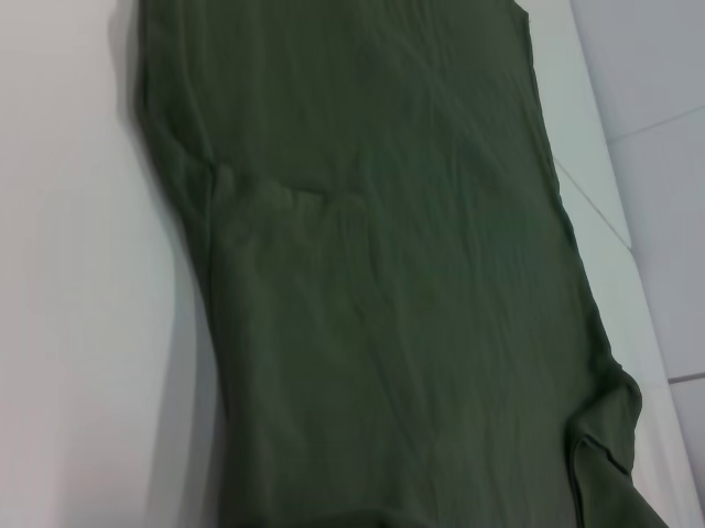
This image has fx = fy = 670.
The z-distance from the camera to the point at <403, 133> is 0.391 metres.
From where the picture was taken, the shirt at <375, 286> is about 0.308 metres away.
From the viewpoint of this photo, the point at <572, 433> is 0.483 metres away.
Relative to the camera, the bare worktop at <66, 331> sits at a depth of 0.173 metres.
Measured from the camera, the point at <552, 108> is 0.784 metres away.
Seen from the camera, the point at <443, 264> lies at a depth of 0.384 metres.
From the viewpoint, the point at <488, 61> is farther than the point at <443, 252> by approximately 0.204 metres.
